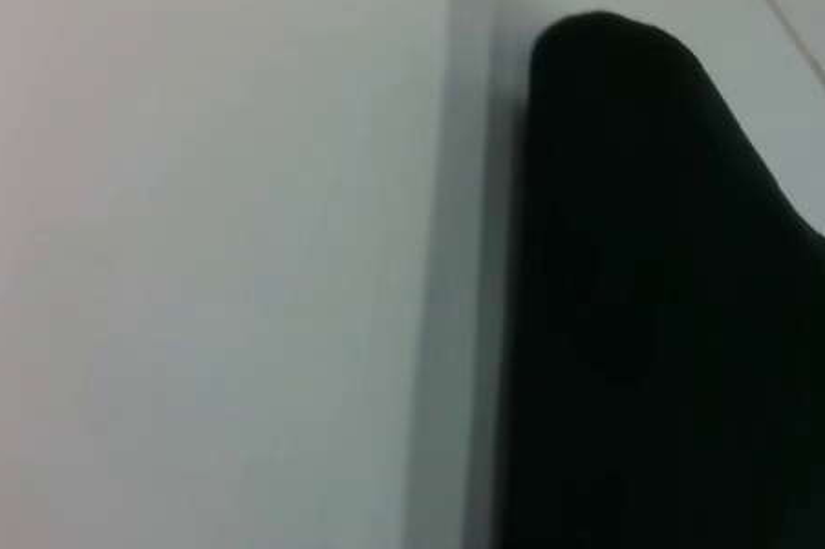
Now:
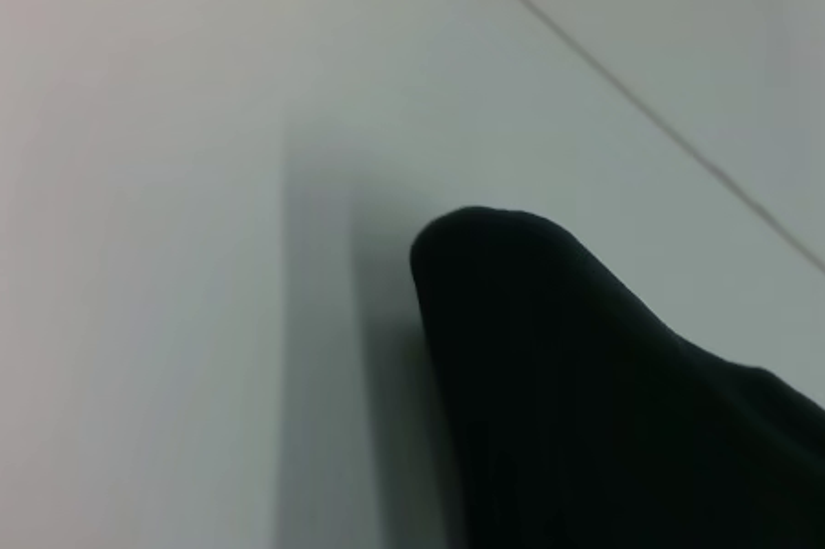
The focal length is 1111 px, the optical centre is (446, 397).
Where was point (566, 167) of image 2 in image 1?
[685, 24]
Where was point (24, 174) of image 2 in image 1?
out of view
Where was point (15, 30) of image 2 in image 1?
out of view
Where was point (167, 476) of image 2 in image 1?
[311, 234]
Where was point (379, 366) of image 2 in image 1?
[500, 178]
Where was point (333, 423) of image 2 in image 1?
[455, 222]
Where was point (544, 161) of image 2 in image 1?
[666, 13]
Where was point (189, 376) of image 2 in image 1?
[339, 143]
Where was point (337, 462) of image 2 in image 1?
[454, 259]
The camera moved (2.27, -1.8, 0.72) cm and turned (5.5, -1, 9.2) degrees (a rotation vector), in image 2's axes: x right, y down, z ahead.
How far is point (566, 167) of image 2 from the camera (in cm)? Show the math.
Same point in image 1: (685, 24)
Lens distortion: small
Without the rotation = (685, 24) rotated by (-5.5, 1, -9.2) degrees = (645, 104)
Shift in x = 645 - 566 = 79 px
Pixels from centre = 645 - 446 = 199 px
Depth = (focal length · move right - pixels from centre · move ahead) / shift = (1111 · 2.27 - 199 · 0.72) / 79 = (2521.97 - 143.28) / 79 = 2378.69 / 79 = 30.1 cm
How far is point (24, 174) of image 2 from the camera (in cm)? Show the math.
Same point in image 1: out of view, so can't triangulate
Depth ≈ 17.4 cm
